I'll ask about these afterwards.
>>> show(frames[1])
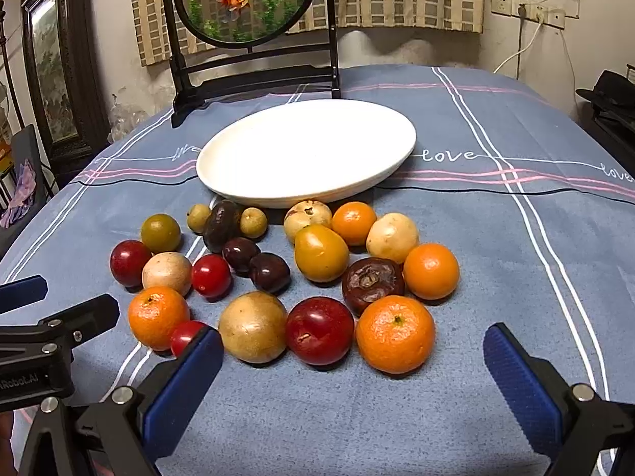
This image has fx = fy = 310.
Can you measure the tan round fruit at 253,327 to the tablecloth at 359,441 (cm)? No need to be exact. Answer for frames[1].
approximately 9cm
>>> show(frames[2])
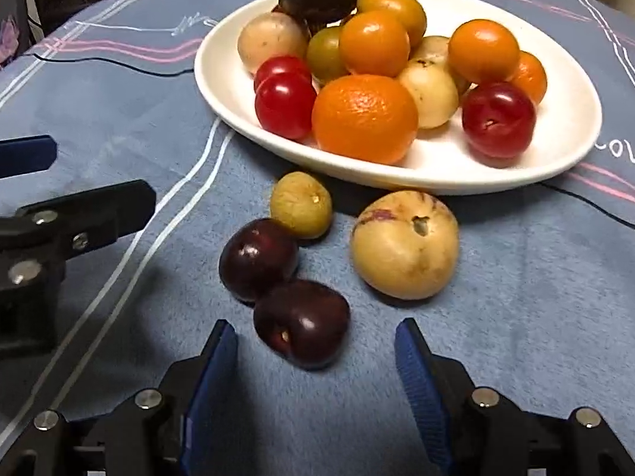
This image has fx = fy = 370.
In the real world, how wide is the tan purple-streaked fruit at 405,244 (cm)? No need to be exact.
approximately 4cm
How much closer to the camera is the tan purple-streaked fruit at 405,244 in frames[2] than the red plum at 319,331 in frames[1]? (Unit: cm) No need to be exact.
4cm
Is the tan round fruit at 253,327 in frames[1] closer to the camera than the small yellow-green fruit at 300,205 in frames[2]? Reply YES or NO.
NO
